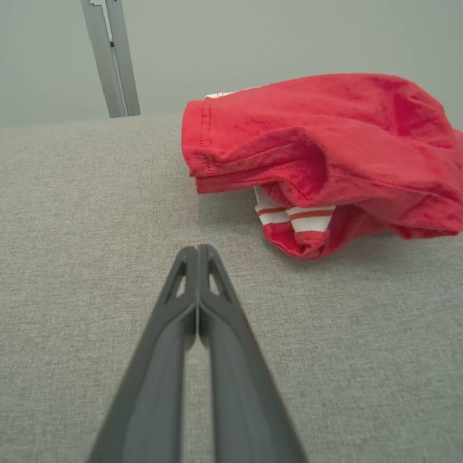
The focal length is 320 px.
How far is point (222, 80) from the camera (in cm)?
69.5
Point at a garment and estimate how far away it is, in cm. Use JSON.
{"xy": [353, 155], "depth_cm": 15.8}
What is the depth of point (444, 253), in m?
0.200
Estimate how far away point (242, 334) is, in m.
0.070
